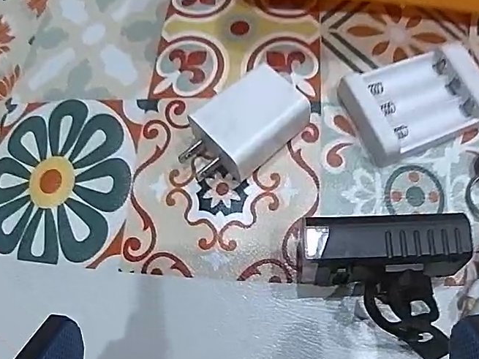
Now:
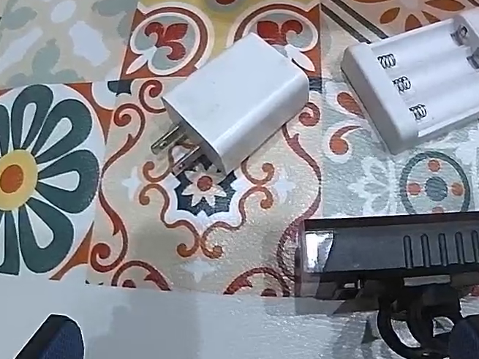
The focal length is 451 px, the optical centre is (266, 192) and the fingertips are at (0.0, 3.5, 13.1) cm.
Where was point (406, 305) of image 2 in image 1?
[387, 287]
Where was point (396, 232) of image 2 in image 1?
[380, 228]
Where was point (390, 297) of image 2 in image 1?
[374, 280]
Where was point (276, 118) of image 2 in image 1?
[283, 136]
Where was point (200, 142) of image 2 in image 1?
[219, 154]
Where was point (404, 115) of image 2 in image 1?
[389, 134]
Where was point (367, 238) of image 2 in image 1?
[357, 233]
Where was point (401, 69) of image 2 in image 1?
[388, 95]
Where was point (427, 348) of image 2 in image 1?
[405, 323]
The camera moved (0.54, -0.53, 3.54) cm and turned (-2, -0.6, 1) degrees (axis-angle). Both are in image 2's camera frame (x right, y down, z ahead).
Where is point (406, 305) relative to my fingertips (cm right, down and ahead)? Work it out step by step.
Match in image 1: (387, 287)
Lens distortion: noticeable, but triangulation still works here
With the camera's turn undone = (387, 287) rotated by (2, 0.6, -1) degrees = (393, 269)
Shift in y = 269 - 305 = -36 px
Pixels from centre = 269 - 192 = 77 px
Depth = (focal length · move down - pixels from centre · move ahead) / shift = (451 · (-0.53) - 77 · 3.54) / (-36) = (-239.03 - 272.58) / (-36) = -511.61 / (-36) = 14.2 cm
Right of the camera ≈ 4.7 cm
Down from the camera ≈ 3.8 cm
Offset = (right, down, depth) - fingertips = (4.7, 3.8, 14.2) - (0.0, 3.5, 13.1) = (4.7, 0.3, 1.1) cm
Between the fingers? maybe
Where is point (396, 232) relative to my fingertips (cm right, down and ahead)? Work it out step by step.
Match in image 1: (380, 228)
Lens distortion: small
With the camera's turn undone = (380, 228) rotated by (2, 0.6, -1) degrees = (385, 210)
Shift in y = 210 - 232 = -22 px
Pixels from centre = 210 - 192 = 18 px
Depth = (focal length · move down - pixels from centre · move ahead) / shift = (451 · (-0.53) - 18 · 3.54) / (-22) = (-239.03 - 63.72) / (-22) = -302.75 / (-22) = 13.8 cm
Right of the camera = (x - centre x) · depth / focal length = (396 - 266) · 13.8 / 451 = 4.0 cm
Down from the camera = (y - centre y) · depth / focal length = (232 - 192) · 13.8 / 451 = 1.2 cm
Offset = (right, down, depth) - fingertips = (4.0, 1.2, 13.8) - (0.0, 3.5, 13.1) = (4.0, -2.3, 0.7) cm
Between the fingers? no
